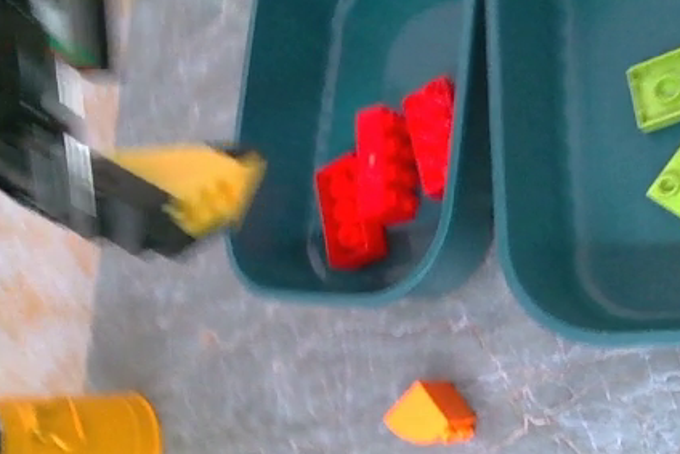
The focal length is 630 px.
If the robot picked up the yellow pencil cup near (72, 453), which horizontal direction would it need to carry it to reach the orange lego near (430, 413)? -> Right.
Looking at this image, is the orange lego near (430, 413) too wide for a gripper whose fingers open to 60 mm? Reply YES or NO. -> NO.
